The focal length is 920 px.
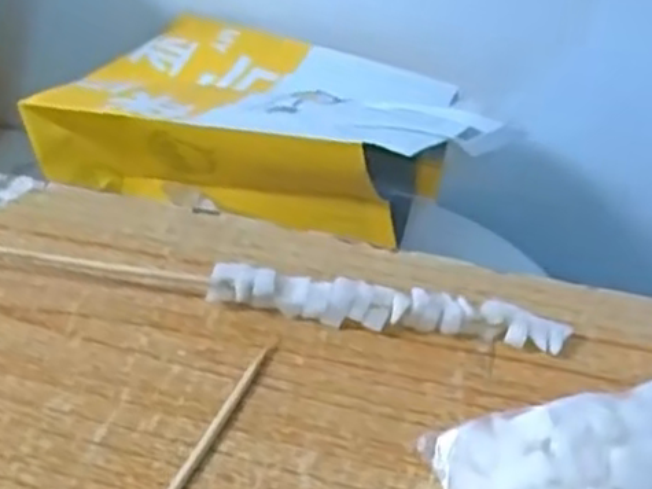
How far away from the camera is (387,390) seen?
0.38 metres

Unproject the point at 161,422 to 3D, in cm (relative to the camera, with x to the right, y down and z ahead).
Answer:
(-6.4, 6.9, 35.4)

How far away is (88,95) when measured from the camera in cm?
82.0

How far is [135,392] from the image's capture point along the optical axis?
0.36 m

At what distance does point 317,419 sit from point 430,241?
724 mm

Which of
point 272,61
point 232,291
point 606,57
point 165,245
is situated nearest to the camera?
point 232,291

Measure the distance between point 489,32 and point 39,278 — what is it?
799mm

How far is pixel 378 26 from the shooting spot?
3.586 feet

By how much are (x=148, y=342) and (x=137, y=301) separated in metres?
0.03

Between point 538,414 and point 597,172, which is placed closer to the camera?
point 538,414

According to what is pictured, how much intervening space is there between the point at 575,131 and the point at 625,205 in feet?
0.37

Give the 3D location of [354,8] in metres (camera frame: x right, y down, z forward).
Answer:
(0.034, -0.277, 1.081)

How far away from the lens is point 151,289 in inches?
16.13

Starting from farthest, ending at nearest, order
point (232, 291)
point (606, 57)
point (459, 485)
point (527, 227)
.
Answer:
point (527, 227), point (606, 57), point (232, 291), point (459, 485)

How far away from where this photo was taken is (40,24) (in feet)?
3.49

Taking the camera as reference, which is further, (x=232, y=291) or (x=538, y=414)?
(x=232, y=291)

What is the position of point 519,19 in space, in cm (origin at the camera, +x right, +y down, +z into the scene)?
(22.5, -26.1, 107.8)

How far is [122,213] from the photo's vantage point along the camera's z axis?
44.5 centimetres

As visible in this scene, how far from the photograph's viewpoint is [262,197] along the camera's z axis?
796 mm

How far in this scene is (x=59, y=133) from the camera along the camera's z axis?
2.711 ft

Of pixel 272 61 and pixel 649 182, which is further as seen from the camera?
pixel 649 182

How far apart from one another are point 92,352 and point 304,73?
62.6 centimetres

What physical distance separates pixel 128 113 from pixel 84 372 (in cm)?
44.9
